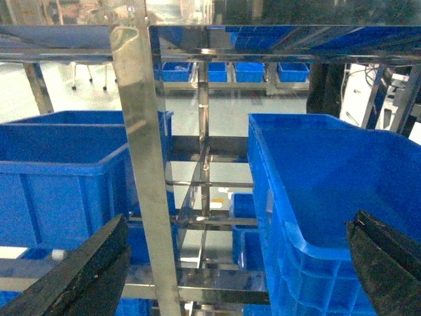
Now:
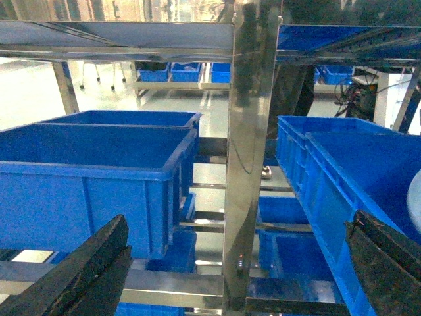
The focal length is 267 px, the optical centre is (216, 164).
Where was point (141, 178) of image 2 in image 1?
[74, 173]
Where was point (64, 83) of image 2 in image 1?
[36, 84]
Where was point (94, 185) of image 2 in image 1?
[33, 181]
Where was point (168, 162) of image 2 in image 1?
[105, 159]
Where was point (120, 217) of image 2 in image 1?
on the gripper
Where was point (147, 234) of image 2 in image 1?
[86, 227]
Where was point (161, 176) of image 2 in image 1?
[93, 171]
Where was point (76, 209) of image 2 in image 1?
[18, 205]
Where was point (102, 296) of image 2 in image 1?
on the gripper
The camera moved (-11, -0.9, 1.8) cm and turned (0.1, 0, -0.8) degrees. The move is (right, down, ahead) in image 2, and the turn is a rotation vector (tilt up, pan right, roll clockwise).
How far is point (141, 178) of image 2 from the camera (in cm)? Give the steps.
Match in image 1: (74, 173)
Lens distortion: small
Corrected for the turn = (74, 173) rotated by (-0.1, 0, 0.8) degrees = (74, 171)
Shift in x = 74 − 141 = -67 px
Pixels from centre = 74 − 216 = -142 px
Depth = (focal length × move right − pixels from centre × move ahead) / shift = (267 × (-11) − (-142) × 1.8) / (-67) = (-2937 − (-255.6)) / (-67) = -2681.4 / (-67) = 40.0 cm
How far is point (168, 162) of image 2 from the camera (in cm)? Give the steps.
Match in image 1: (105, 159)
Lens distortion: small
Corrected for the turn = (105, 159) rotated by (-0.1, 0, 0.8) degrees = (105, 158)
Shift in x = 105 − 168 = -63 px
Pixels from centre = 105 − 216 = -111 px
Depth = (focal length × move right − pixels from centre × move ahead) / shift = (267 × (-11) − (-111) × 1.8) / (-63) = (-2937 − (-199.8)) / (-63) = -2737.2 / (-63) = 43.4 cm
